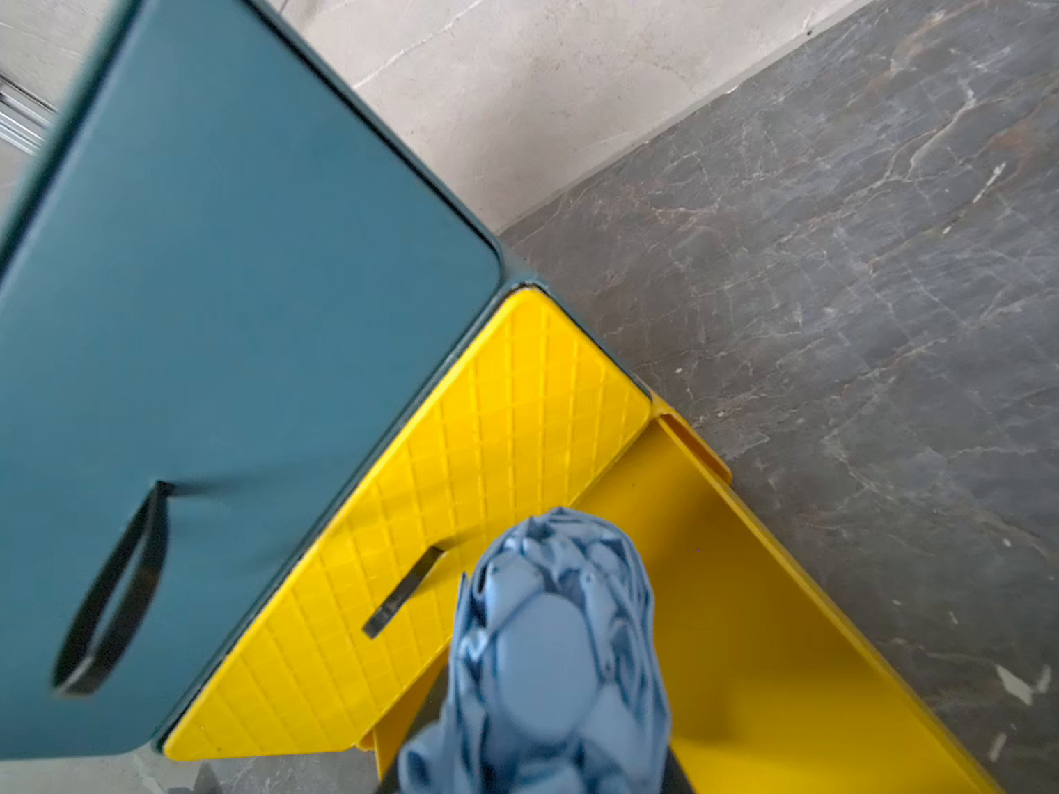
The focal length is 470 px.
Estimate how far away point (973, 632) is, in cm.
14.7
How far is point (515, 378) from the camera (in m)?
0.129
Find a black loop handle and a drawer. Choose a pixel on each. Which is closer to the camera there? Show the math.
Black loop handle: pixel (100, 659), depth ≈ 8.2 cm
Drawer: pixel (532, 413), depth ≈ 13.8 cm
Comparison: 8.2 < 13.8
Closer: black loop handle
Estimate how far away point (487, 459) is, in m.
0.141
